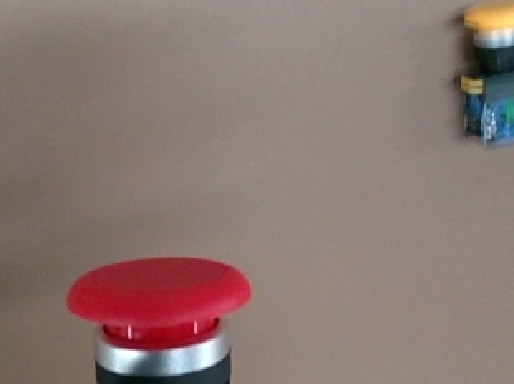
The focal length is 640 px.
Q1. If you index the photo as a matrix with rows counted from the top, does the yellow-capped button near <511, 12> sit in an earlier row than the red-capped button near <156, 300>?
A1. yes

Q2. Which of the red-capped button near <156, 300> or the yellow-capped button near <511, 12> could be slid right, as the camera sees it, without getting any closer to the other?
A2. the yellow-capped button

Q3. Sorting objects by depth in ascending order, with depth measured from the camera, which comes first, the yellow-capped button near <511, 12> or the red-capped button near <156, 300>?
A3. the red-capped button

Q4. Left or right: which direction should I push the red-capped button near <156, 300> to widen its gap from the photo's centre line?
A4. left

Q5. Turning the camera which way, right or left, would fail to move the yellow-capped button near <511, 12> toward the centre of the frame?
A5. left

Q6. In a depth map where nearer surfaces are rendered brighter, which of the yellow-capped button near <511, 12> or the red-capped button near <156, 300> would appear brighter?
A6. the red-capped button

